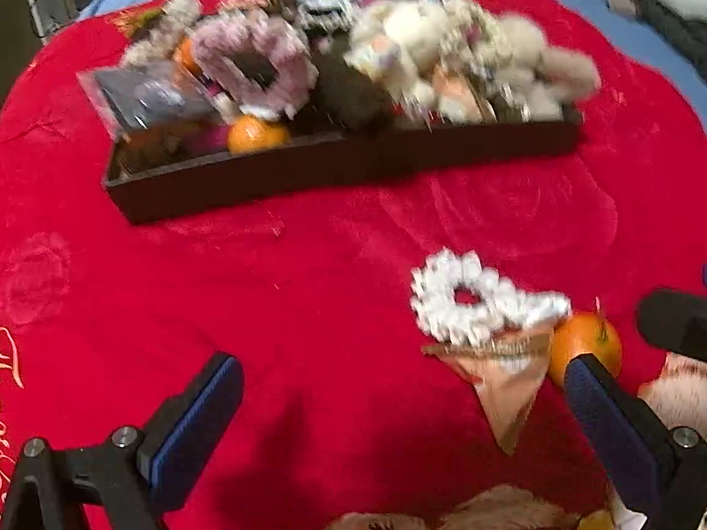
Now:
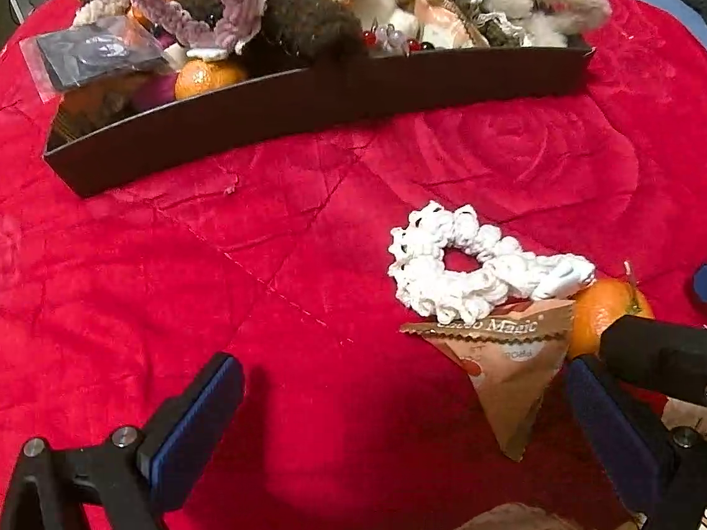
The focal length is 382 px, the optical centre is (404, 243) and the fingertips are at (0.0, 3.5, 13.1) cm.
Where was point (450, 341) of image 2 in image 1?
[460, 358]
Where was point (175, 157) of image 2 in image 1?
[224, 198]
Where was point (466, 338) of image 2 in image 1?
[472, 356]
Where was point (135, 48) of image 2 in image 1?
[189, 97]
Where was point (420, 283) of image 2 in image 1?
[436, 314]
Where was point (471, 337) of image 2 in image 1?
[476, 355]
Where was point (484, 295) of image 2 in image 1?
[487, 324]
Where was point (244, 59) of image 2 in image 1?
[290, 121]
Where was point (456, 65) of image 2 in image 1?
[467, 135]
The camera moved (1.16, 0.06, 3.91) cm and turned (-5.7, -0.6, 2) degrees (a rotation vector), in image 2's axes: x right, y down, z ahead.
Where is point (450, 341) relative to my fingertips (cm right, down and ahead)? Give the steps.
Match in image 1: (460, 358)
Lens distortion: too large to triangulate
Depth by eye ≈ 12.0 cm
Right of the camera = (x − centre x) × depth ÷ focal length = (450 − 404) × 12.0 ÷ 382 = 1.4 cm
Down from the camera = (y − centre y) × depth ÷ focal length = (341 − 243) × 12.0 ÷ 382 = 3.1 cm
From the fingertips = (right, down, depth) − fingertips = (1.4, 3.1, 12.0) − (0.0, 3.5, 13.1) = (1.4, -0.4, -1.1) cm
Would closing now pinch that exact spot? yes
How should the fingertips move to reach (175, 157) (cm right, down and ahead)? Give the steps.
Match in image 1: (224, 198)
Lens distortion: too large to triangulate
Depth by eye ≈ 16.1 cm
Right of the camera ≈ -11.4 cm
Down from the camera ≈ -4.3 cm
From the fingertips = (right, down, depth) − fingertips = (-11.4, -4.3, 16.1) − (0.0, 3.5, 13.1) = (-11.4, -7.8, 3.0) cm
Would closing now pinch that exact spot? no
